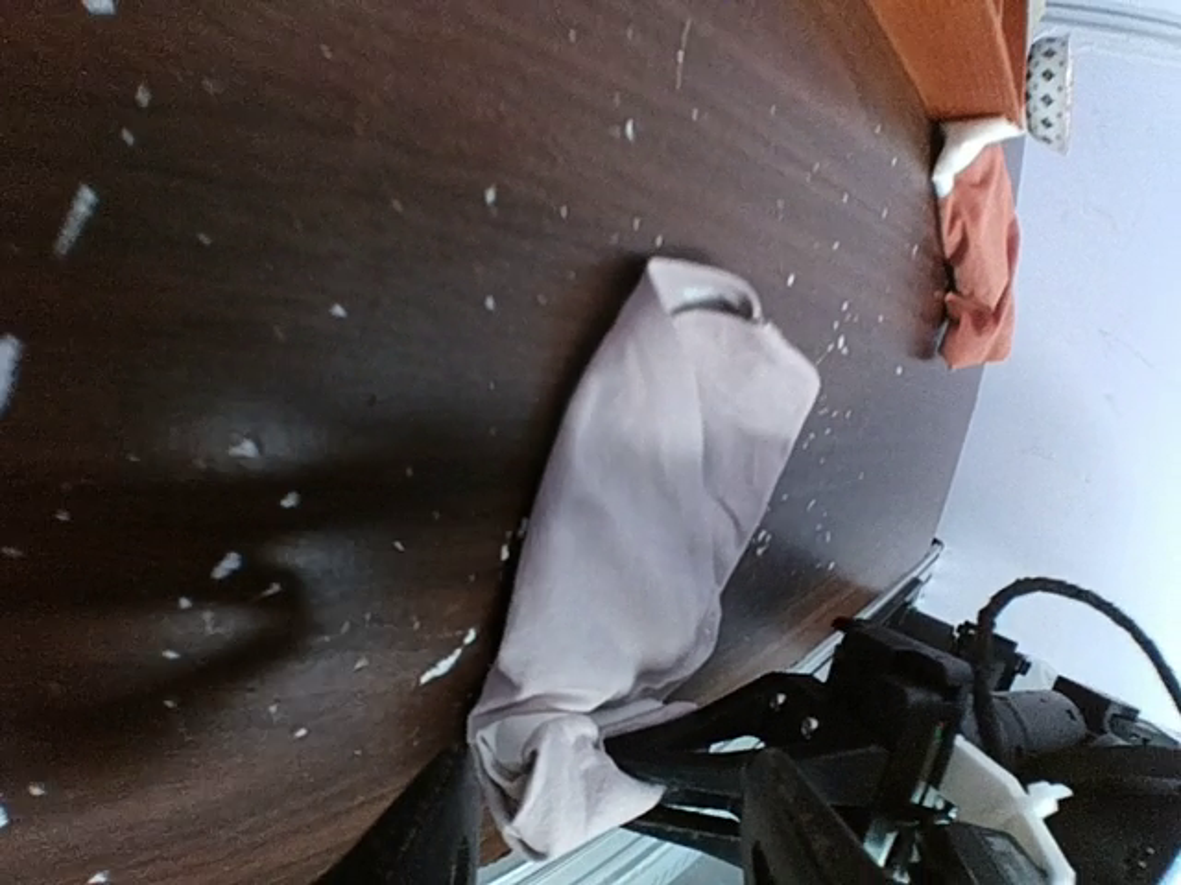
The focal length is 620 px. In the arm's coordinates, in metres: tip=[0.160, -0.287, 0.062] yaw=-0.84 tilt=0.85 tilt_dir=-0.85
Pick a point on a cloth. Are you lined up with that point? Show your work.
Cloth: pixel (694, 397)
Going straight down, the gripper lands at: (428, 636)
Error right in the image ≈ 0.076 m
Error up in the image ≈ 0.035 m
Image right, in the arm's axes = (cos(yaw), sin(yaw)) = (cos(-0.84), sin(-0.84)) = (0.667, -0.745)
Image up, in the arm's axes = (-sin(yaw), cos(yaw)) = (0.745, 0.667)
Move = error right × image right + error up × image up = 0.076 × (0.667, -0.745) + 0.035 × (0.745, 0.667) = (0.077, -0.033) m
Goal = tip + move = (0.160, -0.287) + (0.077, -0.033) = (0.237, -0.320) m
Distance to move = √(0.077² + (-0.033)²) = 0.084 m
Lined up (within 0.02 m)? 0.084 ≥ 0.02, so no
